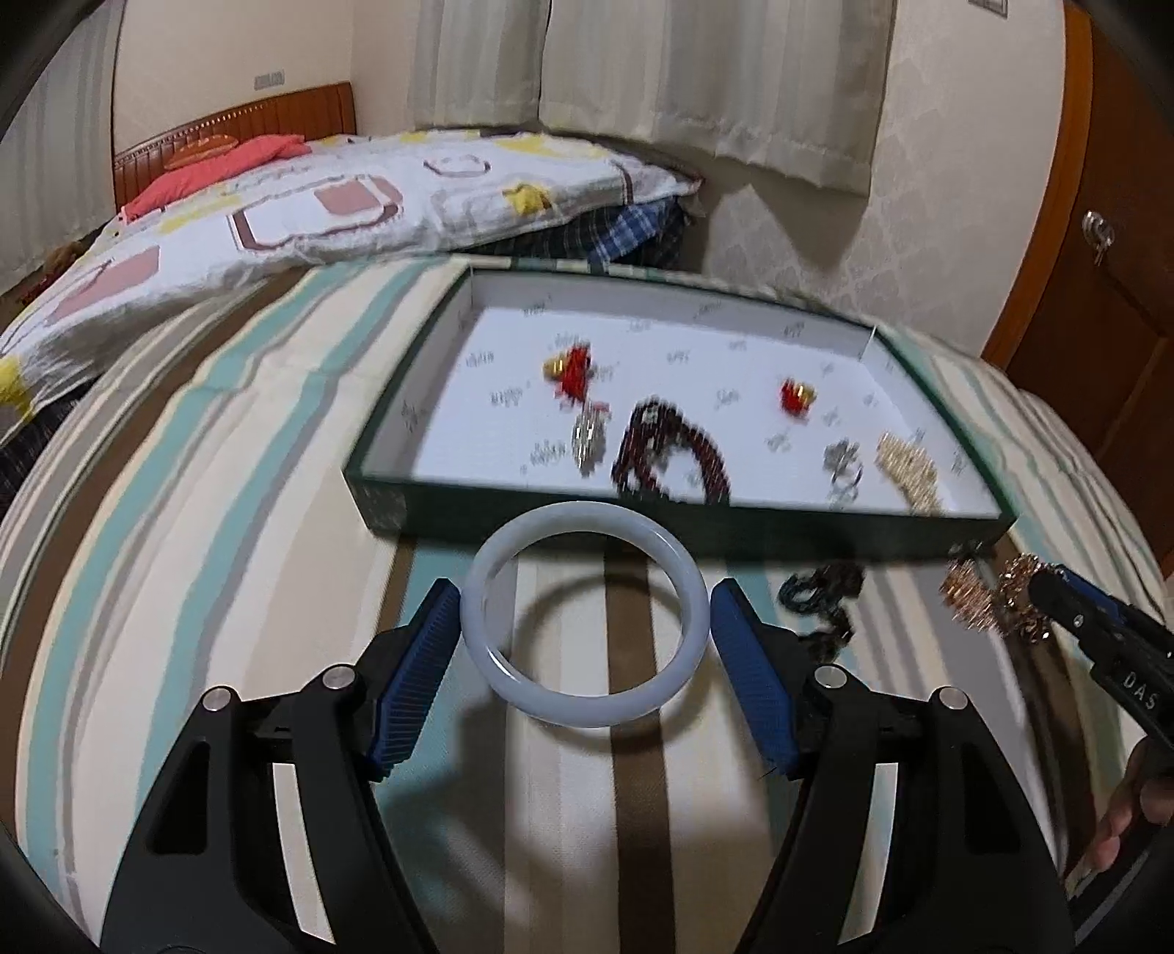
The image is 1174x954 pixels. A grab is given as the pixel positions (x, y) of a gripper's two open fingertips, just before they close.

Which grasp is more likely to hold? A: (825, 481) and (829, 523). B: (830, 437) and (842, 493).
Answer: B

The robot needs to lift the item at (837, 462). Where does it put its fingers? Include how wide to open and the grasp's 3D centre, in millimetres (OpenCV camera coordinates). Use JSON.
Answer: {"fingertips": [[808, 452], [864, 473]], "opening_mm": 37, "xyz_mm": [138, -6, 224]}

